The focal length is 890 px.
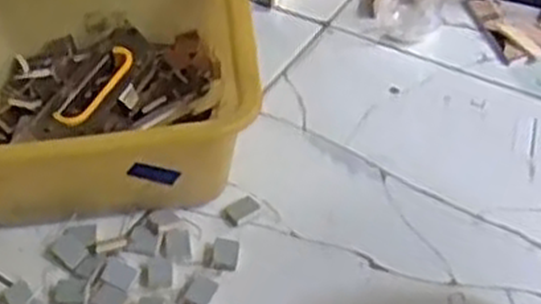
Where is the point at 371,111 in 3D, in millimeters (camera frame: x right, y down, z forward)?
(87, -35, 785)

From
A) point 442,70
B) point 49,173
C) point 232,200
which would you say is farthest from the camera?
point 442,70

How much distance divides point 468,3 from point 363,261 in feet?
1.070

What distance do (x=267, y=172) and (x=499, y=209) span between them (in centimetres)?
18.4

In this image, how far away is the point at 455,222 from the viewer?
2.339 feet

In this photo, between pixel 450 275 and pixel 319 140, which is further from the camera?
pixel 319 140

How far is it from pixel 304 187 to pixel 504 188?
0.157 metres

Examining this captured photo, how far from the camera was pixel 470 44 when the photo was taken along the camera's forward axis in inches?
33.46

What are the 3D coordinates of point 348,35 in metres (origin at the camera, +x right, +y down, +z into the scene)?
(0.076, -0.115, 0.879)

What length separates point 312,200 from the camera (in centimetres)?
73.3

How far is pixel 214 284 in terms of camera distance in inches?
26.33

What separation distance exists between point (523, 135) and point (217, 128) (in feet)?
0.873

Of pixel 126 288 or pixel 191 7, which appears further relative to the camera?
pixel 191 7

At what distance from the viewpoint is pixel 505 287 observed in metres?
0.670

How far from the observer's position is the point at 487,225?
708 millimetres

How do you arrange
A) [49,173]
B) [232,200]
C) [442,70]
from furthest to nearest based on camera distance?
[442,70], [232,200], [49,173]

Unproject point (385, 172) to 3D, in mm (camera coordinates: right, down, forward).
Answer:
(94, 17, 751)

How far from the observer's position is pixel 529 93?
2.646 ft

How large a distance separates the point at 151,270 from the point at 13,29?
29.4 cm

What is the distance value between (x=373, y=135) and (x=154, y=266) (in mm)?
221

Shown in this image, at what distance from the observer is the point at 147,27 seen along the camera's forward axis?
849mm

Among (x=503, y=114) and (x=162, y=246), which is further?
(x=503, y=114)

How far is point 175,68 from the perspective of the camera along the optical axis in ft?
2.646
